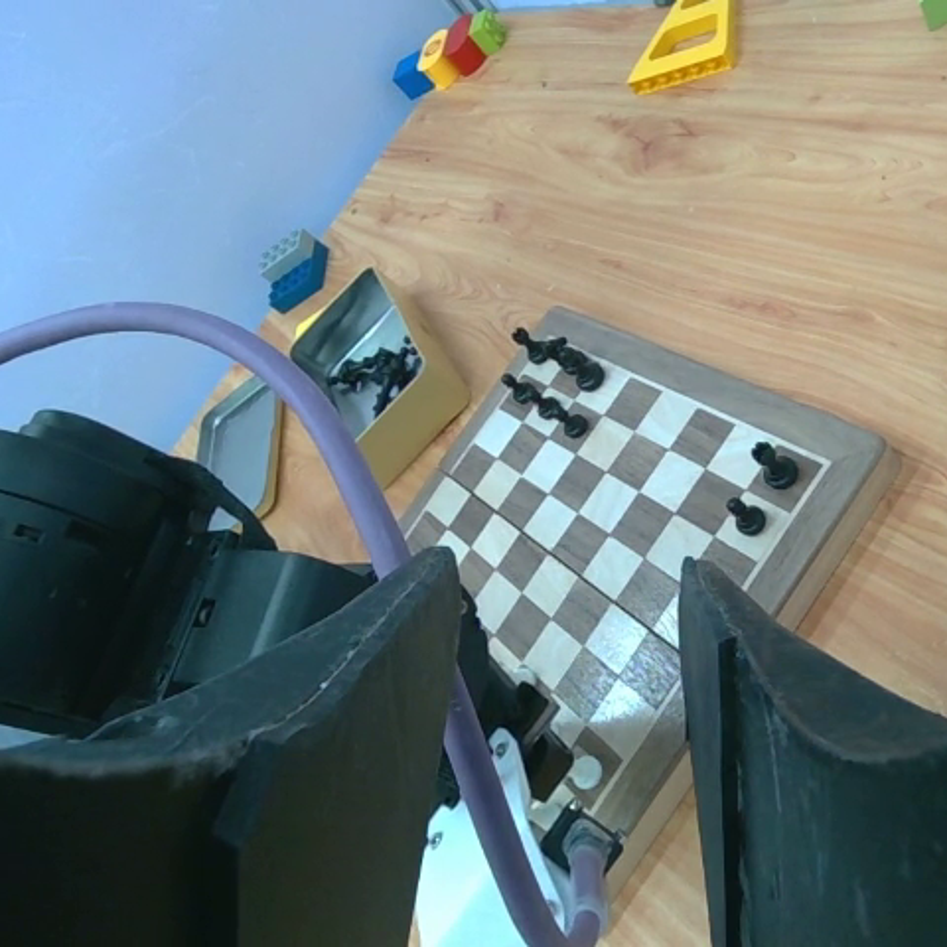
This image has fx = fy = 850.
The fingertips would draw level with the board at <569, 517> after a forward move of 22 centimeters.
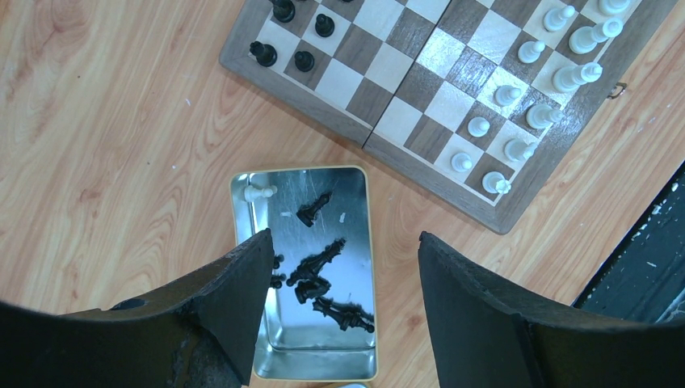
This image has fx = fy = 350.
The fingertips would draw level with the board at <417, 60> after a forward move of 18 centimeters.
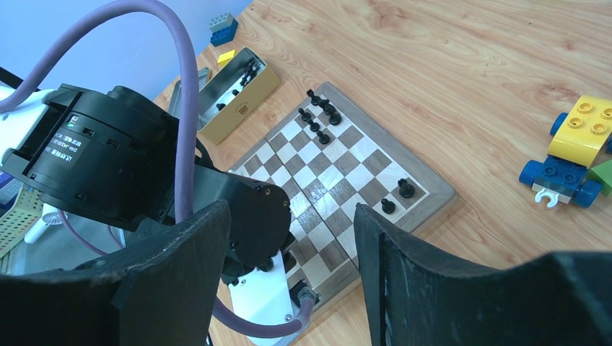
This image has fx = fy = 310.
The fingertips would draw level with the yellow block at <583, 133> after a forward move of 11 centimeters.
